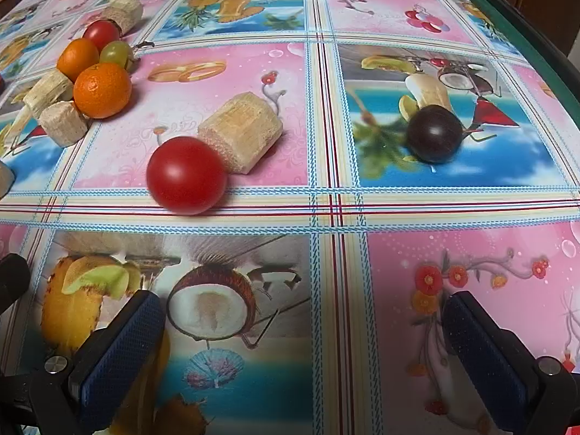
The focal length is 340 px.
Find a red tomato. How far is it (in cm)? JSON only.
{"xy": [186, 177], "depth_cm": 11.5}
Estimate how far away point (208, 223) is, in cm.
13.2
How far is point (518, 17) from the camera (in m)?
0.263
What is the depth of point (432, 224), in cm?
13.0
